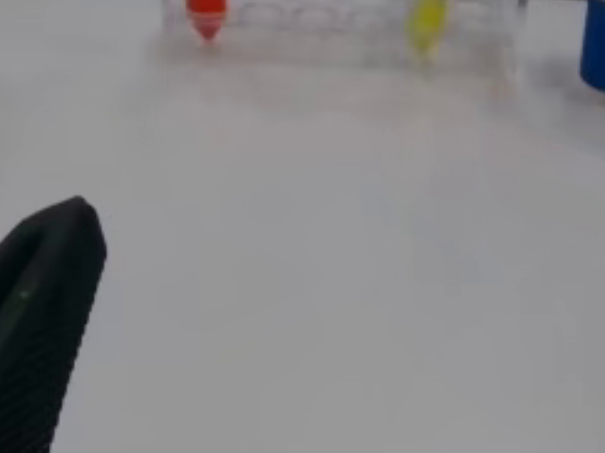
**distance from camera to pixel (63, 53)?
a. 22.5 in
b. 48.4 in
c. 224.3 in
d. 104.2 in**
a

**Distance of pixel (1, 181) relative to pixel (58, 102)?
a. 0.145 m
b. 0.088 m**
b

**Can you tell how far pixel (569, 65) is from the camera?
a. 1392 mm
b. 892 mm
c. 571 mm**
c

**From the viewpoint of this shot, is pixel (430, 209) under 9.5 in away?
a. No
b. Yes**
a

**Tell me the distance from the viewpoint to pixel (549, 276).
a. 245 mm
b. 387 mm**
b

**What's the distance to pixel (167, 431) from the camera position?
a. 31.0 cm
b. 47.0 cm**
a

